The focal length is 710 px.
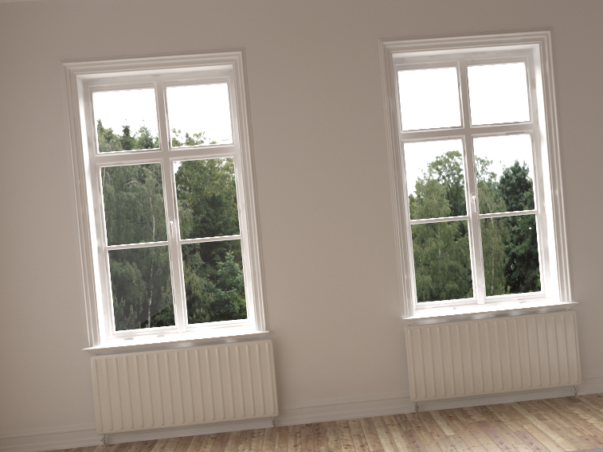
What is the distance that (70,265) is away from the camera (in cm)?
487

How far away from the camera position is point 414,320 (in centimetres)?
483

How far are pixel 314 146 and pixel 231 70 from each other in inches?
32.6

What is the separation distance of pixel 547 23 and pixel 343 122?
1.61 m

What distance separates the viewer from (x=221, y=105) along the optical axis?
510 centimetres

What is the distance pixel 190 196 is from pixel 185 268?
518mm

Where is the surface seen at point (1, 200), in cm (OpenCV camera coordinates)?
(-200, -17, 487)

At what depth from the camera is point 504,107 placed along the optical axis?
5.12 m

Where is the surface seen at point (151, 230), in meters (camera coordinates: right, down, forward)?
(-1.06, 0.03, 5.09)

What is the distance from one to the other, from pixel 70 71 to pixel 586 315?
397 cm

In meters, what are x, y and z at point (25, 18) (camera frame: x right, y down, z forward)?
(-1.84, -1.39, 4.87)

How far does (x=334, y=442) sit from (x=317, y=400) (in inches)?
21.4

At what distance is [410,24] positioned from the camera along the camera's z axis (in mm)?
4906

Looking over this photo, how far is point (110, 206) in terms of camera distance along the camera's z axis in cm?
508

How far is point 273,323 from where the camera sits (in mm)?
4888

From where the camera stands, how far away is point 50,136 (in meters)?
4.87

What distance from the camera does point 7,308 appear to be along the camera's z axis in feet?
16.0

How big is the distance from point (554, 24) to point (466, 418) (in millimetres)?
2807
